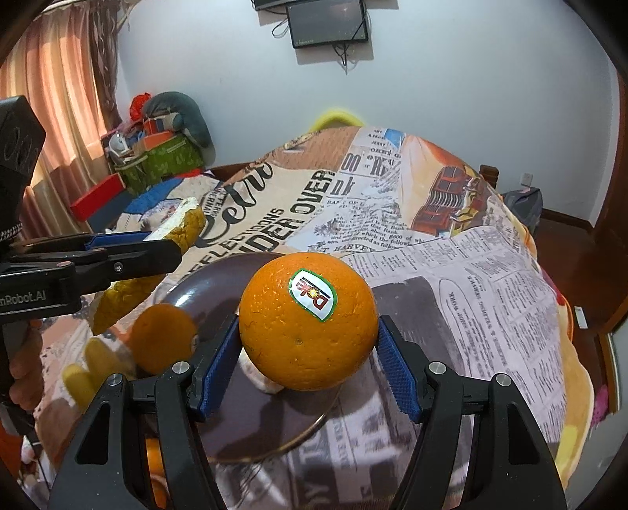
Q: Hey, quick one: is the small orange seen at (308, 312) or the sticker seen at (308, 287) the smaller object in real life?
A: sticker
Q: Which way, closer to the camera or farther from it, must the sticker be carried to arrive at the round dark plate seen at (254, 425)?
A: farther
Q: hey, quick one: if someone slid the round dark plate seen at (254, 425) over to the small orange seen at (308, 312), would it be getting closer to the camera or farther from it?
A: closer
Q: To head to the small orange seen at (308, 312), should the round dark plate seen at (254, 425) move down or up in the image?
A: up
